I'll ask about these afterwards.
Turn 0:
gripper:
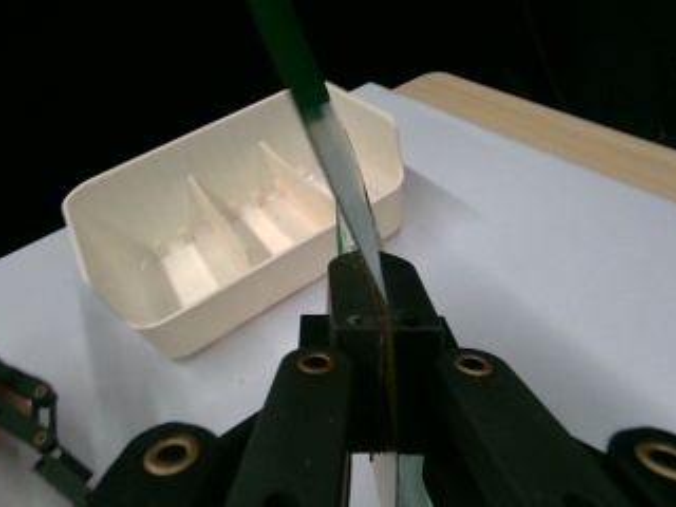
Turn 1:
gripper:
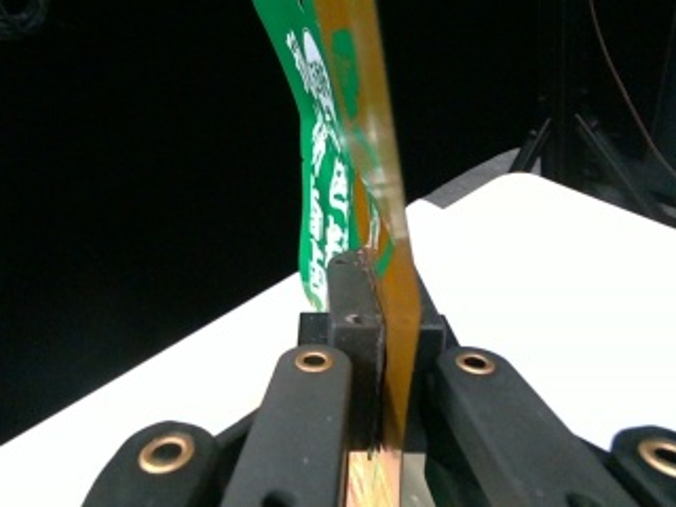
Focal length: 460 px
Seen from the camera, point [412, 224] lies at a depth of 39.0 cm.
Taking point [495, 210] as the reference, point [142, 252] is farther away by 51.7 cm.
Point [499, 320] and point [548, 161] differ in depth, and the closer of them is point [499, 320].
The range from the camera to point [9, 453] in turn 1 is 32.1 cm.
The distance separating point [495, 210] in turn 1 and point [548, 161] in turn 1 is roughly 96.4 cm.
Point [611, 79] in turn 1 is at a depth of 110.0 cm.
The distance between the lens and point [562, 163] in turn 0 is 40.5 cm.
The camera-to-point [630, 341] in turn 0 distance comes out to 27.5 cm.
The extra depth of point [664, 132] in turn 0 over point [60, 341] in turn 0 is 94.8 cm.
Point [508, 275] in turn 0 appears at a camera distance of 32.7 cm.
